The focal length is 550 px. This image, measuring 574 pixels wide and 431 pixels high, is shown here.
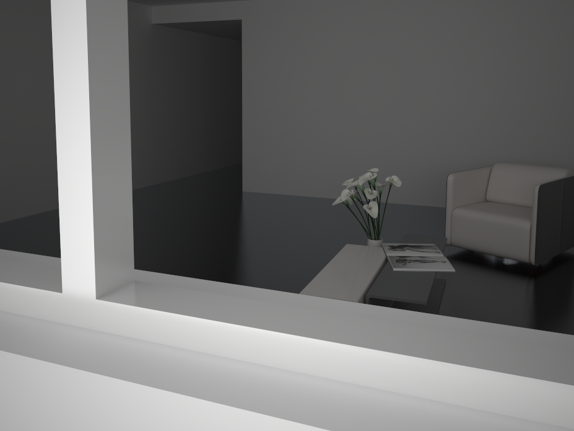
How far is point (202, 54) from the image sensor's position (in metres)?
8.64

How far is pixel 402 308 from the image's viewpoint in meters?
3.39

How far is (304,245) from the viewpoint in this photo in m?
4.80

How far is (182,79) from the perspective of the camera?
8.20 meters

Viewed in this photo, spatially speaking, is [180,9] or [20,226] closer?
[20,226]

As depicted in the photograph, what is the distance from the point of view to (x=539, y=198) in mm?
3947

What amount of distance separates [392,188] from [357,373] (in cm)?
584

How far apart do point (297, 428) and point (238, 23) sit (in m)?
6.80

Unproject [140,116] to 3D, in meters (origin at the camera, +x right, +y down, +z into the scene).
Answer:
(-2.01, -1.34, 7.39)

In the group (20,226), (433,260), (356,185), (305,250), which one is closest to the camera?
(433,260)

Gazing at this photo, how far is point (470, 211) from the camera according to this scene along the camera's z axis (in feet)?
14.4

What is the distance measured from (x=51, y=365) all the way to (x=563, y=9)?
5.83 m

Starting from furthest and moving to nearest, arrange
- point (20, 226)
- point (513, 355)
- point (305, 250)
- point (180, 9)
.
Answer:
point (180, 9) > point (20, 226) > point (305, 250) > point (513, 355)

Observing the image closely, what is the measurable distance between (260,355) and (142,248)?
3.95 meters

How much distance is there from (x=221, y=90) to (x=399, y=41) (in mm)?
4005

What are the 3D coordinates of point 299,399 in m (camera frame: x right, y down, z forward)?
(0.02, 0.26, 0.82)

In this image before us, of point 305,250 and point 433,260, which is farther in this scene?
point 305,250

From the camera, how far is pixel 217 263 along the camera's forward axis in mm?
4311

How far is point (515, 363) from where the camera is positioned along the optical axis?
80cm

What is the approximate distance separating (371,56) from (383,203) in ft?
5.81

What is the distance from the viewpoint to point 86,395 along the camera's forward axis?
5.05 ft

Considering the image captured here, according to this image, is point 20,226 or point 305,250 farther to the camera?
point 20,226

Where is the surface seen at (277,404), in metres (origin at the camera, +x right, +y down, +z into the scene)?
(-0.01, 0.27, 0.81)
